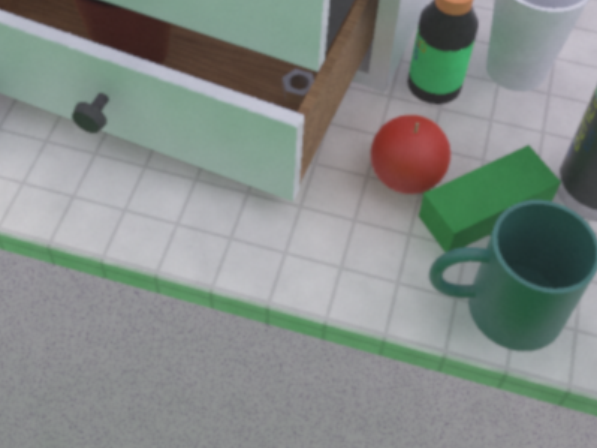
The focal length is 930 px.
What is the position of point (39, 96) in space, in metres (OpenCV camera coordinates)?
(-0.214, -0.105, 0.757)

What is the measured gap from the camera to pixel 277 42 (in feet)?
2.107

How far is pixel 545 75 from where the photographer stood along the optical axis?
81.6cm

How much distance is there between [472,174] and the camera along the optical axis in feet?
2.408

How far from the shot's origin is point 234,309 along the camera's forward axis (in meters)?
0.722

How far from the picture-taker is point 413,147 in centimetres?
71.6

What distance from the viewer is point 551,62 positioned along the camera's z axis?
795mm

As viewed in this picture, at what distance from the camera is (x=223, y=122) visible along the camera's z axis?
681 millimetres

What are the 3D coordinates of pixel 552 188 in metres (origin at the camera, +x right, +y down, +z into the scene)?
(0.198, -0.028, 0.735)

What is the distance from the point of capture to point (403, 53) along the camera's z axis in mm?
842

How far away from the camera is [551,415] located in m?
1.581
